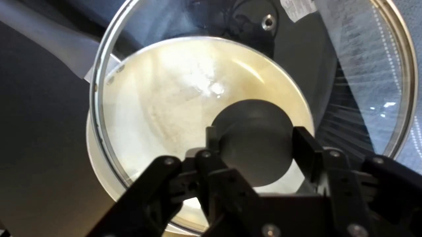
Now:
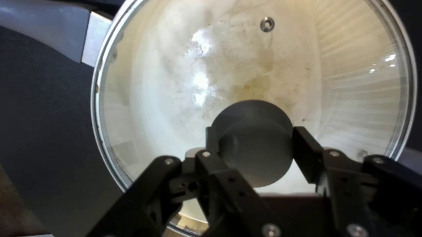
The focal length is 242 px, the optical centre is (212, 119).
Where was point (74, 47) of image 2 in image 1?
[81, 66]
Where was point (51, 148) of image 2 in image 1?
[21, 131]
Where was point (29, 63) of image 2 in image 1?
[26, 56]
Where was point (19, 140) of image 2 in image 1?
out of view
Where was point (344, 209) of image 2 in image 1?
on the gripper
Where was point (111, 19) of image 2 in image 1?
[119, 56]
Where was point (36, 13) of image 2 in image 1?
[60, 37]
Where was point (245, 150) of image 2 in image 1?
moved
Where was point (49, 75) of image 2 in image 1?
[42, 71]
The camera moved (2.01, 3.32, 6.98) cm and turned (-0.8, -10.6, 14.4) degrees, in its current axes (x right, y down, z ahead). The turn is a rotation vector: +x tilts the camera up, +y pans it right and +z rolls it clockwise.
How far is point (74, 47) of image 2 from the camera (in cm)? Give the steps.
Same point in image 1: (81, 66)
Lens distortion: small
Without the rotation = (81, 66) rotated by (0.8, 10.6, -14.4) degrees = (125, 93)
Parallax in x = 125 - 74 = 51 px
Pixels from centre = 125 - 212 = -87 px
Depth = (focal length * move right - pixels from centre * move ahead) / parallax = (242 * 2.01 - (-87) * 6.98) / 51 = (486.42 - (-607.26)) / 51 = 1093.68 / 51 = 21.4 cm
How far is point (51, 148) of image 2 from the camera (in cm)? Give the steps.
Same point in image 1: (21, 131)
Lens distortion: small
Without the rotation = (21, 131) rotated by (0.8, 10.6, -14.4) degrees = (92, 163)
Parallax in x = 92 - 51 = 41 px
Pixels from centre = 92 - 212 = -120 px
Depth = (focal length * move right - pixels from centre * move ahead) / parallax = (242 * 2.01 - (-120) * 6.98) / 41 = (486.42 - (-837.6)) / 41 = 1324.02 / 41 = 32.3 cm
